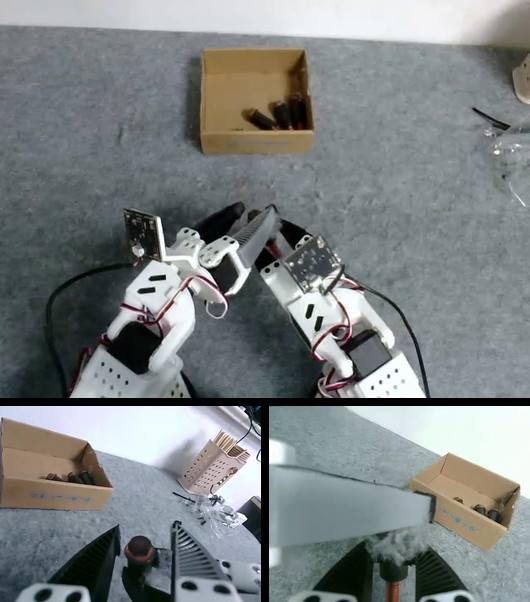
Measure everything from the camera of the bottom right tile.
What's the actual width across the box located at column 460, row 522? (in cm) Around 15.4cm, I'd say.
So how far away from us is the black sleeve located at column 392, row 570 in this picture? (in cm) I'd say 11.0cm.
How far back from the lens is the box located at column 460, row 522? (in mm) Around 267mm.
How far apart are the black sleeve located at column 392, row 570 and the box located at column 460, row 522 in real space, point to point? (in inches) About 7.1in apart.
